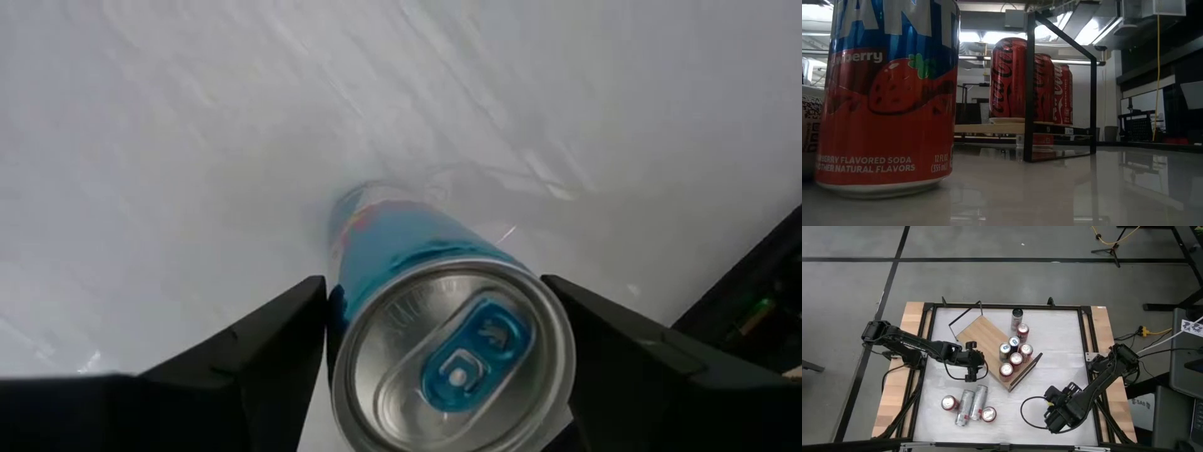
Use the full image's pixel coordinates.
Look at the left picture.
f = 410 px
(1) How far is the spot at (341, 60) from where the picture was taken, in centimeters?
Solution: It's about 19.2cm away.
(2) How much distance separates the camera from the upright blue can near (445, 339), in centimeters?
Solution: That's 8.4cm.
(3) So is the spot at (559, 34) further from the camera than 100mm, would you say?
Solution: Yep
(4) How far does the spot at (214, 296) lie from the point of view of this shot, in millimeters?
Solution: 206mm from the camera.
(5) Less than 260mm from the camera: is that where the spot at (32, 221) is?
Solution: Yep
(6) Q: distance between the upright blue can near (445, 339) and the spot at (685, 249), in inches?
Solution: About 9.8in.
